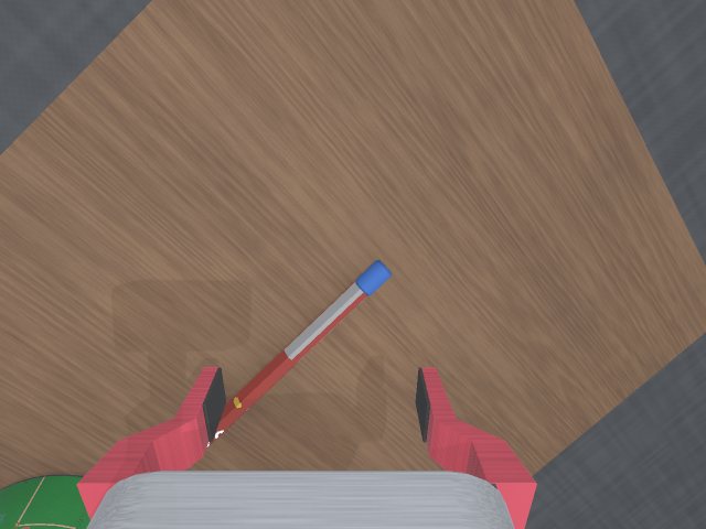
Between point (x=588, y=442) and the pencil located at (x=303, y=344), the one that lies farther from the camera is point (x=588, y=442).
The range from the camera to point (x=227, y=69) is 0.156 meters.
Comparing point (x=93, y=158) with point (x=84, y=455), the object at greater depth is point (x=84, y=455).
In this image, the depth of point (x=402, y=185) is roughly 0.184 meters.
